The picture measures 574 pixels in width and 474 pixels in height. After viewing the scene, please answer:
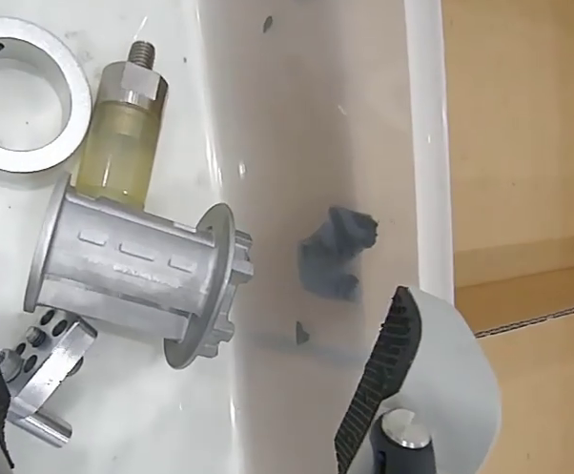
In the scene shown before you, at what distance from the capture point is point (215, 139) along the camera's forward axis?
0.191 meters

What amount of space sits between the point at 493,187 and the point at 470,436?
9.30 inches

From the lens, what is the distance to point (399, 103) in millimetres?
127

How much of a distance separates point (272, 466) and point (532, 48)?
11.71 inches

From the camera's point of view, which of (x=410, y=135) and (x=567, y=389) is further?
(x=567, y=389)

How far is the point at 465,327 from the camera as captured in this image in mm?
105

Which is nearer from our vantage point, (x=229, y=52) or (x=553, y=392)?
(x=229, y=52)

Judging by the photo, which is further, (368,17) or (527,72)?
(527,72)

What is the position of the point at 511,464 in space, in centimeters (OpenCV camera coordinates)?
(14.5, 15.0, 31.0)

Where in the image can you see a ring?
(10, 96)

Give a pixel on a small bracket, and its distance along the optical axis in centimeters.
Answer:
[50, 359], 13.1 centimeters

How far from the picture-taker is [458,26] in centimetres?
28.6

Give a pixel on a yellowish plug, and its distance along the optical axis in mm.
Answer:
[120, 133], 152 mm

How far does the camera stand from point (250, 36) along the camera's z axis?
176 millimetres

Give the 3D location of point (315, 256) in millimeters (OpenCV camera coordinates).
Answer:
(7, 7, 159)

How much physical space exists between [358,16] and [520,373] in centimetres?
26.5

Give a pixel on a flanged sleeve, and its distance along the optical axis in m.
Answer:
(136, 271), 0.133 m

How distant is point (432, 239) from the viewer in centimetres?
12.5

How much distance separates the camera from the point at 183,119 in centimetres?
18.5

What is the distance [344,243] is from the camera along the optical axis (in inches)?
5.80

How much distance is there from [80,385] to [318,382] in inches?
3.45
